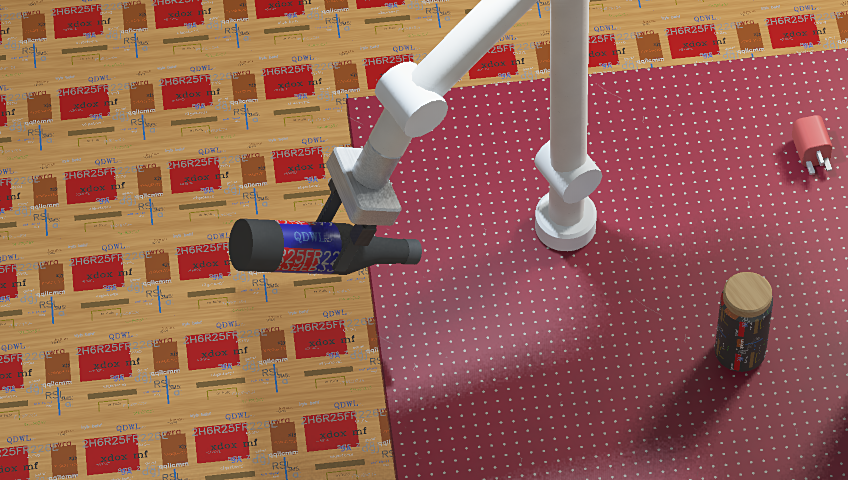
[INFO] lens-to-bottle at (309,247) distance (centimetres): 389
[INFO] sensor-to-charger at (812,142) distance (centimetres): 424
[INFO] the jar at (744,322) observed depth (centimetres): 400
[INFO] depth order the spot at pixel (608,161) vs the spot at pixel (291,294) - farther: spot at pixel (291,294)
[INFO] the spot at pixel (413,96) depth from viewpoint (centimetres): 375
